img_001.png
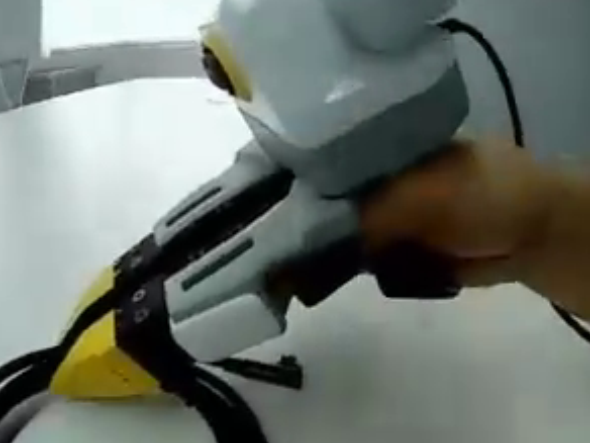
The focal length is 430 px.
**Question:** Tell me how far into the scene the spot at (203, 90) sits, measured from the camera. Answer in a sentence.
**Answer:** The depth of the spot at (203, 90) is 1137 millimeters.

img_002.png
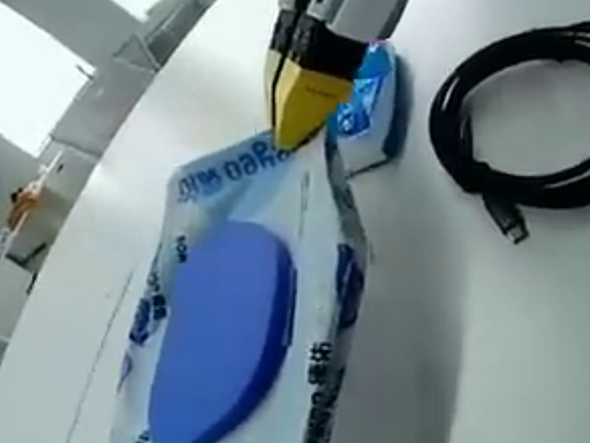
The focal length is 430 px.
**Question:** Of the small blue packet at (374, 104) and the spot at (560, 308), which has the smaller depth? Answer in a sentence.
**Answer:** Checking the small blue packet at (374, 104) against the spot at (560, 308), the one with less depth is the spot at (560, 308).

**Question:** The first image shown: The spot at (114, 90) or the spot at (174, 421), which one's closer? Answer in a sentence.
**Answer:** Out of the spot at (174, 421) and the spot at (114, 90), closest to the camera is the spot at (174, 421).

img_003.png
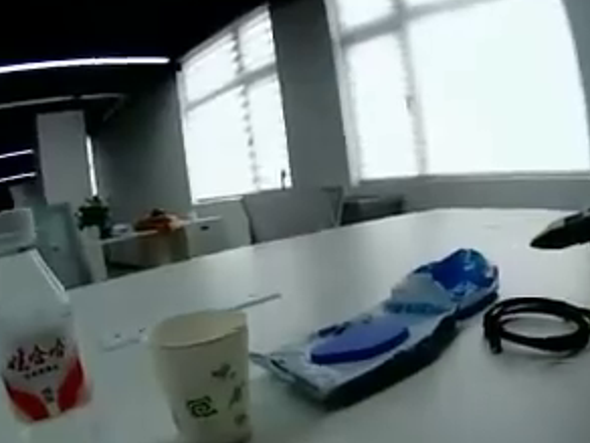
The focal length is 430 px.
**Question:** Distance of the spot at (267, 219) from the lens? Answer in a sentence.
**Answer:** The spot at (267, 219) sits 1842 millimeters from the camera.

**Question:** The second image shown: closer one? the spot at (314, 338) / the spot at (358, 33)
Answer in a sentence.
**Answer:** Depth-wise, of the spot at (314, 338) and the spot at (358, 33), the nearer is the spot at (314, 338).

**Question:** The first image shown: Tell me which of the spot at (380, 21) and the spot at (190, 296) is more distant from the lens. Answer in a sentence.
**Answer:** Of the spot at (380, 21) and the spot at (190, 296), the camera is farther from the spot at (190, 296).

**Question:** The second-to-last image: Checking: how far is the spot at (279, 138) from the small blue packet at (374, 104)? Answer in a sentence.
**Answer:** The direct distance between the spot at (279, 138) and the small blue packet at (374, 104) works out to 88 millimeters.

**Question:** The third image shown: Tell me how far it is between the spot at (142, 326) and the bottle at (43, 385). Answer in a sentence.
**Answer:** The straight-line distance between the spot at (142, 326) and the bottle at (43, 385) is 388 millimeters.

